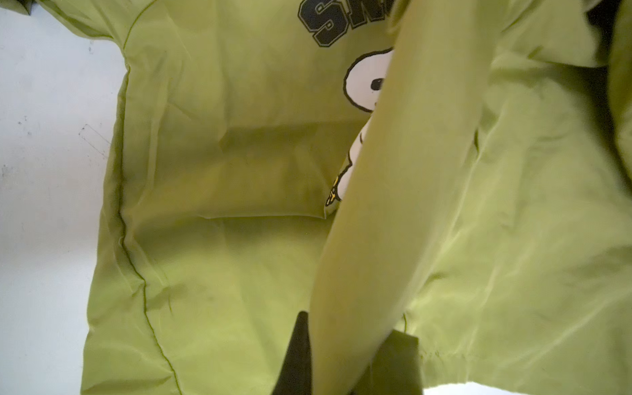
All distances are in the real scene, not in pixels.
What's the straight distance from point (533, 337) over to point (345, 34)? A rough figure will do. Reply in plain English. Best guess: 27 centimeters.
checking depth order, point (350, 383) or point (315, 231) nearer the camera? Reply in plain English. Point (350, 383) sits closer.
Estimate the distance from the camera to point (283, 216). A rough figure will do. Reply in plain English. It's 19 centimeters away.
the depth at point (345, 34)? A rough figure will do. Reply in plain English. Maybe 19 centimeters.
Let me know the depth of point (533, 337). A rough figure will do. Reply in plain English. Roughly 18 centimeters from the viewpoint.
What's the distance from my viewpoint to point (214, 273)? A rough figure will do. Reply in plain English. Roughly 19 centimeters.
